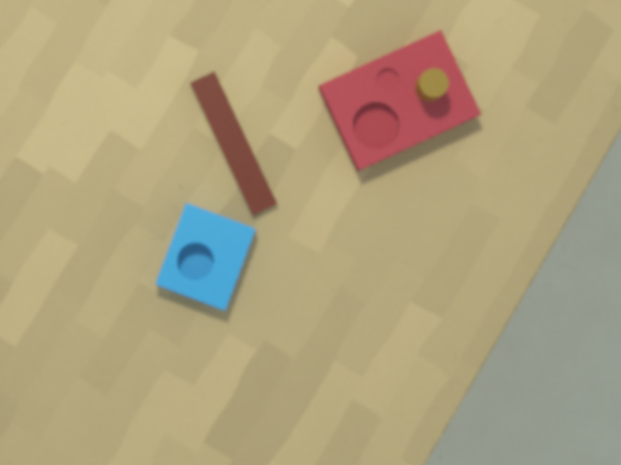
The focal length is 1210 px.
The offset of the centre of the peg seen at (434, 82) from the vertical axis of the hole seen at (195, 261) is 224 mm.
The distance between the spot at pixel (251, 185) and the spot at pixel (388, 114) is 120 mm.
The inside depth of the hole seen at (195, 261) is 15 mm.
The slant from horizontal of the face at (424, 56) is 0 degrees.
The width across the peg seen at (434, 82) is 22 mm.
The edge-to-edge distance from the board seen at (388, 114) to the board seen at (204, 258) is 91 mm.
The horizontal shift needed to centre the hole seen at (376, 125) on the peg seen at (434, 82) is 51 mm.
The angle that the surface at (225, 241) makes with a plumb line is 90 degrees.
